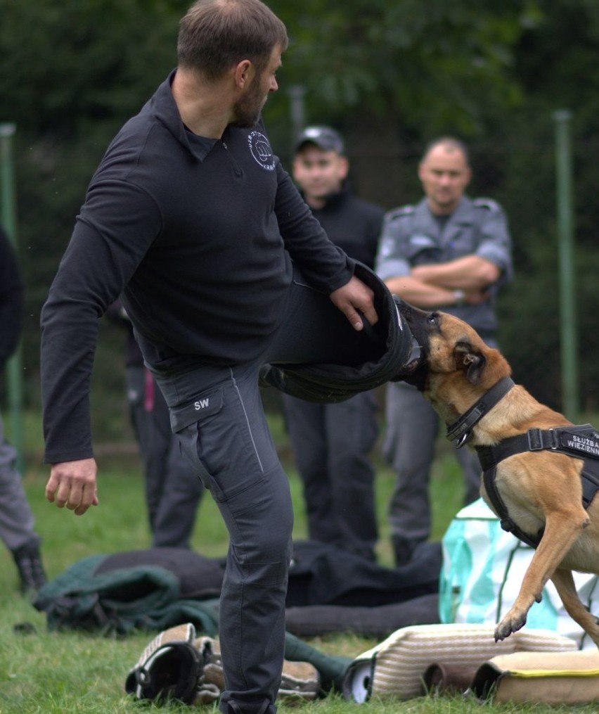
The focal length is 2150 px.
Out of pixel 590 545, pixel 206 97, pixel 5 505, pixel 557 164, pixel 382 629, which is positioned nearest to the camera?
pixel 206 97

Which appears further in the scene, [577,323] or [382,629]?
[577,323]

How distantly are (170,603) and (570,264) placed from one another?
6871 mm

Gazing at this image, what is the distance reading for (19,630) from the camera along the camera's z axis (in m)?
9.89

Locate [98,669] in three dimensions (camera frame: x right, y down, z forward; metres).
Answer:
(-0.79, 1.23, 8.48)

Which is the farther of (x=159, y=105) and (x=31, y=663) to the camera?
(x=31, y=663)

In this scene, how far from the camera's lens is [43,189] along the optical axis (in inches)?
711

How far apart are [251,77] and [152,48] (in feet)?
64.1

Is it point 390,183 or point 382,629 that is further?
point 390,183

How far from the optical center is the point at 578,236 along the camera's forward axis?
18.0 meters

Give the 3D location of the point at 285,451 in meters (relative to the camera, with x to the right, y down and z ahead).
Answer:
(-0.12, 0.82, 18.56)

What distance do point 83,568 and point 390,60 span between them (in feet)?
36.2

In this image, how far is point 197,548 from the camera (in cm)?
1452

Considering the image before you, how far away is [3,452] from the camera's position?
11945 mm

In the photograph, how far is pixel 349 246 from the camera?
1298 centimetres

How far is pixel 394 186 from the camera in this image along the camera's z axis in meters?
17.8

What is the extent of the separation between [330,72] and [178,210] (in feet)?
47.8

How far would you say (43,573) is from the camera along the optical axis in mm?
11945

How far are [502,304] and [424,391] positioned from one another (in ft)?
38.9

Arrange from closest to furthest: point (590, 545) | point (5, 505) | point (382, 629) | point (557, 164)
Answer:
point (590, 545), point (382, 629), point (5, 505), point (557, 164)

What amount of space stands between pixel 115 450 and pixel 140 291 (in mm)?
13083

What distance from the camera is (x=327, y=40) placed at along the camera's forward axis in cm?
2100

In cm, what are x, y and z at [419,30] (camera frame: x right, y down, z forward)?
(109, -297, 1961)
